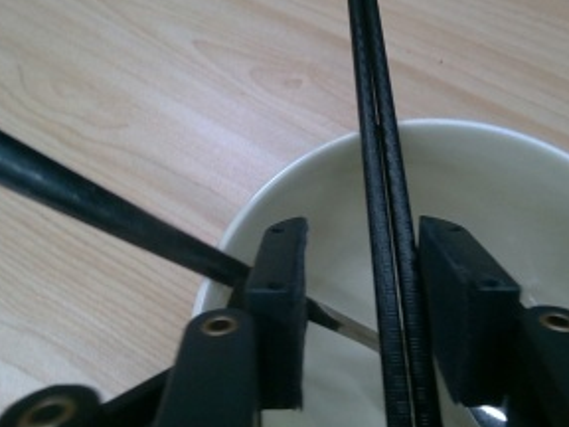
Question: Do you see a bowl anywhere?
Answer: Yes.

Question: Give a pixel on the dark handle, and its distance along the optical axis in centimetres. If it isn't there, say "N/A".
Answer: [56, 182], 8.8cm

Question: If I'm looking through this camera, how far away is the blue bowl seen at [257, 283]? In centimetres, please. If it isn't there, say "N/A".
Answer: N/A

